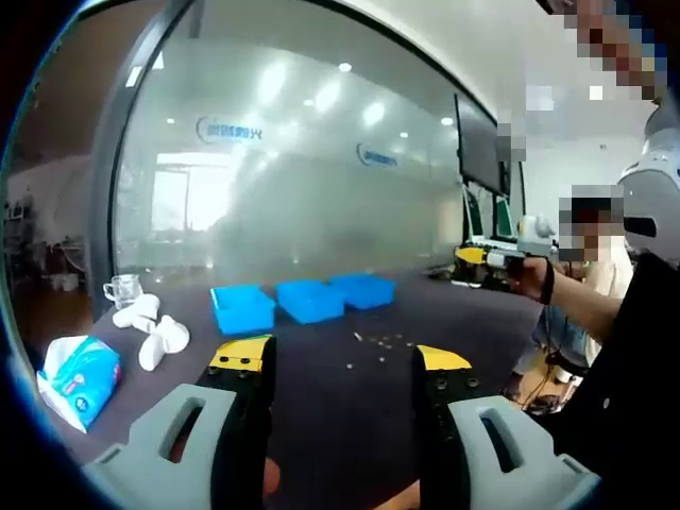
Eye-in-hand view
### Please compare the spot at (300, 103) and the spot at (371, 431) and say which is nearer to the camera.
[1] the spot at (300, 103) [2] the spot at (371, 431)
[2]

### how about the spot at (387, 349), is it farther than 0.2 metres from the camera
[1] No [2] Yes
[2]

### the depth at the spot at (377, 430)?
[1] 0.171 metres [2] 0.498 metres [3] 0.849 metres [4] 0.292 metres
[1]

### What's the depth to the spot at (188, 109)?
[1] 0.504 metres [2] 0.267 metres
[1]

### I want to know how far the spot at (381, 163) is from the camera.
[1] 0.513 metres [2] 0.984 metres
[2]

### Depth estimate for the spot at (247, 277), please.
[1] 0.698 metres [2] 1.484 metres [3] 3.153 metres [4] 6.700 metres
[1]

